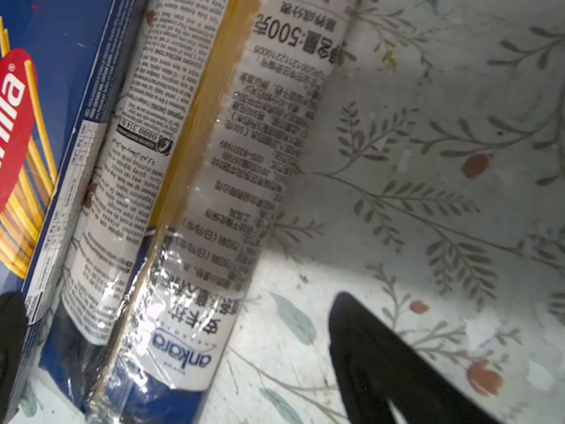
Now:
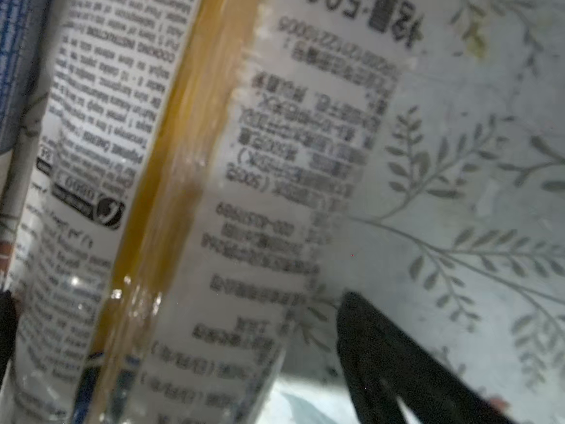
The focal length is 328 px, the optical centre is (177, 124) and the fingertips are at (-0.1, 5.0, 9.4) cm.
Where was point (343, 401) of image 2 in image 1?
[312, 300]
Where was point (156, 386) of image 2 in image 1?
[183, 244]
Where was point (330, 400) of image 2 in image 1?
[303, 299]
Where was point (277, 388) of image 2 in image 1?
[266, 287]
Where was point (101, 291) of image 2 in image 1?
[156, 190]
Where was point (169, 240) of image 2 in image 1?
[194, 160]
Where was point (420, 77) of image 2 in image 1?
[356, 84]
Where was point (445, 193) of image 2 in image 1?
[376, 157]
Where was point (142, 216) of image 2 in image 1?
[182, 147]
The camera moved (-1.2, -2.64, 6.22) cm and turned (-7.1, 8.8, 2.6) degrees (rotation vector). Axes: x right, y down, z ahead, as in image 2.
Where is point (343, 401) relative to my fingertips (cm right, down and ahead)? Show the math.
Same point in image 1: (312, 300)
Lens distortion: small
Corrected for the turn = (312, 300) rotated by (7.1, -8.8, -2.6) degrees = (257, 239)
Shift in y = 239 − 401 = -162 px
Pixels from centre = 239 − 124 = 115 px
Depth = (focal length × move down − pixels from centre × move ahead) / shift = (328 × (-2.64) − 115 × 6.22) / (-162) = (-865.92 − 715.3) / (-162) = -1581.22 / (-162) = 9.8 cm
Right of the camera ≈ 5.0 cm
Down from the camera ≈ 7.8 cm
Offset = (right, down, depth) − fingertips = (5.0, 7.8, 9.8) − (-0.1, 5.0, 9.4) = (5.1, 2.8, 0.4) cm
Between the fingers? no
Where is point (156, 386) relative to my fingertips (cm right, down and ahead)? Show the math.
Same point in image 1: (183, 244)
Lens distortion: small
Corrected for the turn = (183, 244) rotated by (7.1, -8.8, -2.6) degrees = (137, 201)
Shift in y = 201 − 386 = -185 px
Pixels from centre = 201 − 124 = 77 px
Depth = (focal length × move down − pixels from centre × move ahead) / shift = (328 × (-2.64) − 77 × 6.22) / (-185) = (-865.92 − 478.94) / (-185) = -1344.86 / (-185) = 7.3 cm
Right of the camera ≈ -0.5 cm
Down from the camera ≈ 5.4 cm
Offset = (right, down, depth) − fingertips = (-0.5, 5.4, 7.3) − (-0.1, 5.0, 9.4) = (-0.4, 0.4, -2.1) cm
Between the fingers? yes
